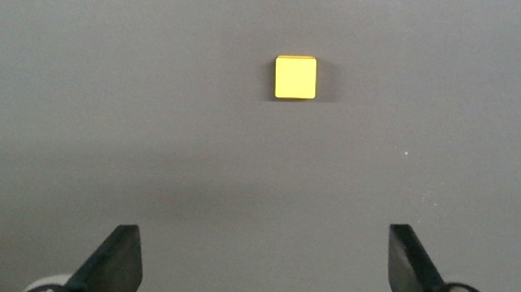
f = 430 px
Question: Would a 0.81 inches slot accommodate the yellow block near 297,71 widthwise?
a) Yes b) No
Answer: b) No

